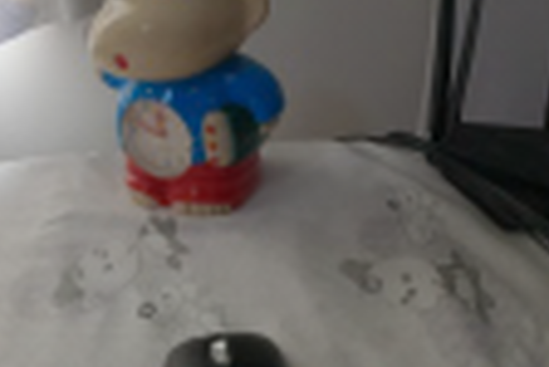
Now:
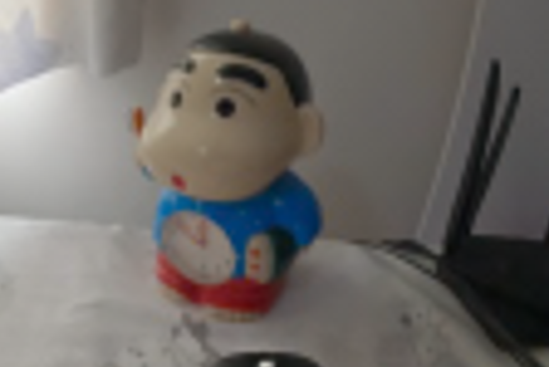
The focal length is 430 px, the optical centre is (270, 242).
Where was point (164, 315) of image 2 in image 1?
[131, 217]
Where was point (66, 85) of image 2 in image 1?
[44, 41]
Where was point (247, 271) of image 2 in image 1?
[206, 153]
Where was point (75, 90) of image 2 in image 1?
[53, 42]
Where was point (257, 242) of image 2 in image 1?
[212, 119]
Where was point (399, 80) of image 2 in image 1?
out of view
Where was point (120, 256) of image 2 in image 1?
[93, 176]
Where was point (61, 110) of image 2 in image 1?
[43, 67]
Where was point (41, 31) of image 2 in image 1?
out of view
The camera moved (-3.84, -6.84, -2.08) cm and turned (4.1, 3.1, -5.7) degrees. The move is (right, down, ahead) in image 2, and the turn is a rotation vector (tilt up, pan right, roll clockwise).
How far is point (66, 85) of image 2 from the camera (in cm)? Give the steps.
In image 1: (44, 41)
Lens distortion: too large to triangulate
Estimated depth ≈ 58.5 cm
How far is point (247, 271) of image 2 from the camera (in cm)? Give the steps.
In image 1: (206, 153)
Lens distortion: small
Corrected for the turn = (206, 153) rotated by (-4.1, -3.1, 5.7) degrees = (191, 177)
Shift in y = 177 − 271 = -94 px
Pixels from centre = 177 − 242 = -65 px
Depth = (focal length × move down − pixels from centre × move ahead) / shift = (430 × (-6.84) − (-65) × (-2.08)) / (-94) = (-2941.2 − 135.2) / (-94) = -3076.4 / (-94) = 32.7 cm
